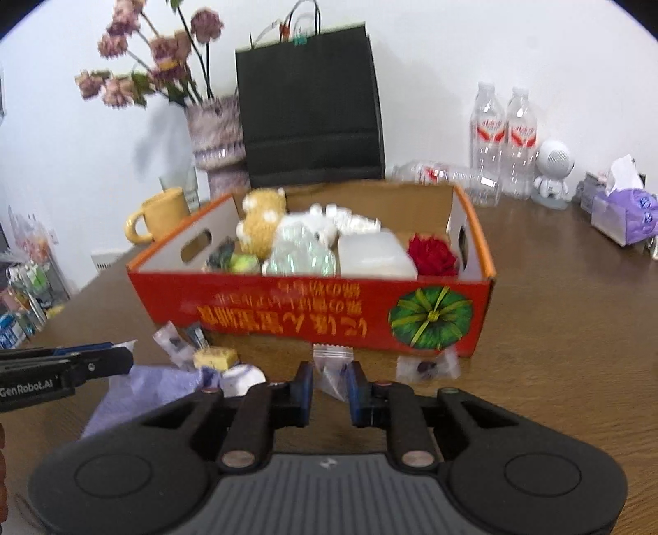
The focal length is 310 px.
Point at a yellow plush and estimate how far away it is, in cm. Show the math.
Location: (261, 199)
Opposite edges: (242, 201), (286, 201)
Apparent size = 286 - 242 = 44 px
Real size ≈ 5.7 cm
Distance = focal length · real size / apparent size = 310 · 5.7 / 44 = 40.2 cm
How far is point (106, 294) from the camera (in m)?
0.383
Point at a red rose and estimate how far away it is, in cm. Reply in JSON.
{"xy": [432, 257], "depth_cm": 28.0}
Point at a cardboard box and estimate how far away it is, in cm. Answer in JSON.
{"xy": [423, 315], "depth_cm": 20.0}
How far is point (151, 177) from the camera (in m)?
0.741
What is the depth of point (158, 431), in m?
0.061
